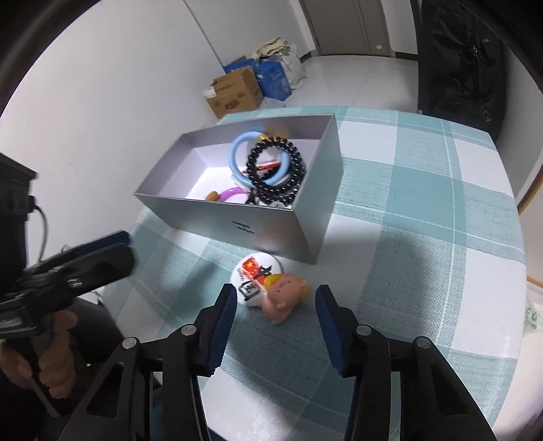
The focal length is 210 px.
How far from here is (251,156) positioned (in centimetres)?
16.2

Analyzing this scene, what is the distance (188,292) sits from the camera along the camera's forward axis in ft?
0.56

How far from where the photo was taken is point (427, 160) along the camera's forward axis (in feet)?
0.52

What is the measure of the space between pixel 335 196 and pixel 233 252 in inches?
3.83

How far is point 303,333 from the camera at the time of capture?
124 millimetres

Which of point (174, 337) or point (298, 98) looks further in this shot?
point (298, 98)

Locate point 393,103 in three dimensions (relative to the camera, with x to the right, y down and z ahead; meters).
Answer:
(0.660, -0.749, 0.877)

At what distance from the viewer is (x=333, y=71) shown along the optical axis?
1319 mm

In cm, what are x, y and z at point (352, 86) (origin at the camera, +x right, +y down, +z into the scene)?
(50.9, -100.6, 108.7)

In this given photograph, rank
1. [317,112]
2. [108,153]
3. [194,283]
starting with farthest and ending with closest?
1. [108,153]
2. [317,112]
3. [194,283]

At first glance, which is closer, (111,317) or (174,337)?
(174,337)

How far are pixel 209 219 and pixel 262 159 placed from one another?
0.10m

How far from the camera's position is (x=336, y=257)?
0.14 metres

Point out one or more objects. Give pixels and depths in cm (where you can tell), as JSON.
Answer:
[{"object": "round white badge", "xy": [249, 277], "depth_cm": 15.2}, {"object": "grey open box", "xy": [237, 223], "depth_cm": 13.3}, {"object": "black bead bracelet", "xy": [271, 169]}]

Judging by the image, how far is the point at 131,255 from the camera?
0.299ft

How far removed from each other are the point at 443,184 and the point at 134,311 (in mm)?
332

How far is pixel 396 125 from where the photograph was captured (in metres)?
0.20

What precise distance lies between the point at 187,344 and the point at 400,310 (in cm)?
12.0
